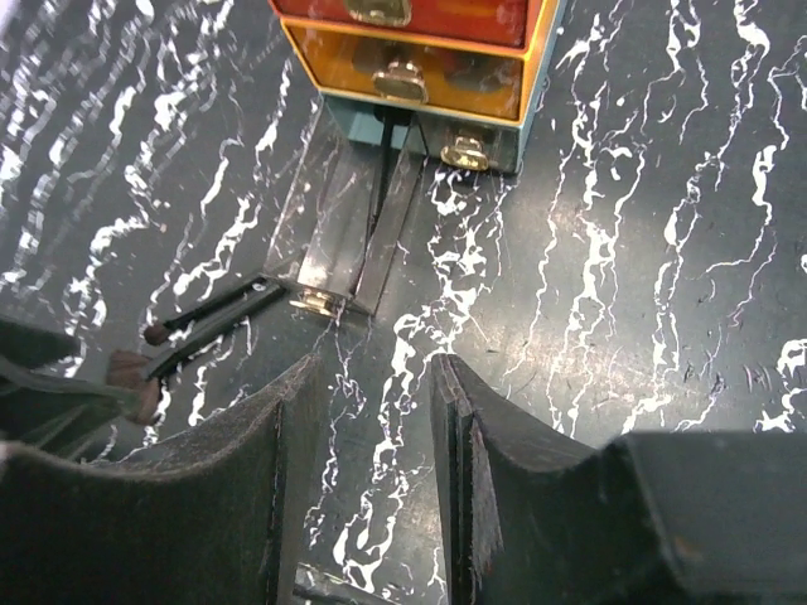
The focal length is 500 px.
Does moving the black brush located at (158,333) a short way to the right in the image take it farther from the brass knob located at (467,154)?
no

Suppose the frame gets spun around a half turn. Would the brass knob located at (467,154) then be to the left or right of the black brush located at (158,333)?
left

